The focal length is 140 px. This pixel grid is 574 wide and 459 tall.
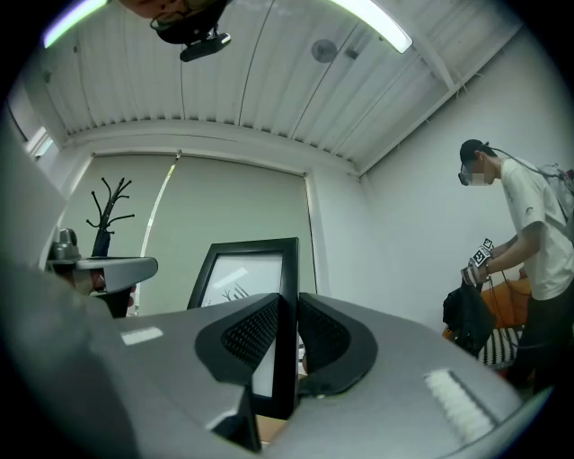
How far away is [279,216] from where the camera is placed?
1.49 meters

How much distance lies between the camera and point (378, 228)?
5.483ft

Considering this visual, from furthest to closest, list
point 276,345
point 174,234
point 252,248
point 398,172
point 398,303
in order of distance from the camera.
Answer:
1. point 398,172
2. point 398,303
3. point 174,234
4. point 252,248
5. point 276,345

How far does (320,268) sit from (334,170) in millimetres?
1428

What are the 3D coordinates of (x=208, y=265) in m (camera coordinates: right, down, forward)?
(-0.087, 0.040, 0.136)

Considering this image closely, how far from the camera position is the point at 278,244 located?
133 millimetres

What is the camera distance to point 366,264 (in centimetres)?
142.1

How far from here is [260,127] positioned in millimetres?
1427

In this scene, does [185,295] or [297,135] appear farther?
[297,135]

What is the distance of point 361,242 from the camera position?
4.942 ft

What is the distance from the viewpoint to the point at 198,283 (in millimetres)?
127

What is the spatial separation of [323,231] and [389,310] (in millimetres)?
1355

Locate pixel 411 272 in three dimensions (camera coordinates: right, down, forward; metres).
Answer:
(1.432, 0.504, 1.184)

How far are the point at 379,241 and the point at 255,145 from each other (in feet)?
6.67

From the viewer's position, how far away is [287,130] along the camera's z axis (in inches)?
58.58

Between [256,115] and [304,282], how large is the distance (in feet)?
6.37

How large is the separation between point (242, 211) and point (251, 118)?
3.720ft

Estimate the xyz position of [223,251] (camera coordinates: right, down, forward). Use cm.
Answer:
(-7.0, 2.4, 14.1)

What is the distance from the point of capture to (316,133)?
4.973 feet

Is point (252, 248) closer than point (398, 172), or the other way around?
point (252, 248)

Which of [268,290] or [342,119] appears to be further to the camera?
[342,119]

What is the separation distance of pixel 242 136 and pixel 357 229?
5.836ft

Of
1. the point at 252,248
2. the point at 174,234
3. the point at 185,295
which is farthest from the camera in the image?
the point at 174,234
